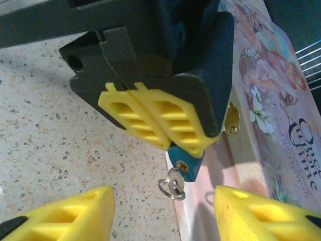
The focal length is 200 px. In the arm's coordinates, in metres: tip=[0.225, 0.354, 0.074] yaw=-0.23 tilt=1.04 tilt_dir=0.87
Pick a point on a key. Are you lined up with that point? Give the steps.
Key: at (174, 178)
Spot straight below the gripper: (109, 200)
Offset right in the image ≈ 0.012 m
Offset up in the image ≈ 0.009 m
Image right, in the arm's axes = (cos(yaw), sin(yaw)) = (cos(-0.23), sin(-0.23)) = (0.974, -0.228)
Image up, in the arm's axes = (-sin(yaw), cos(yaw)) = (0.228, 0.974)
Move = offset right × image right + offset up × image up = 0.012 × (0.974, -0.228) + 0.009 × (0.228, 0.974) = (0.014, 0.006) m
Goal = tip + move = (0.225, 0.354) + (0.014, 0.006) = (0.239, 0.360) m
Distance to move = √(0.014² + 0.006²) = 0.015 m
Lined up (within 0.02 m)? 0.015 < 0.02, so yes
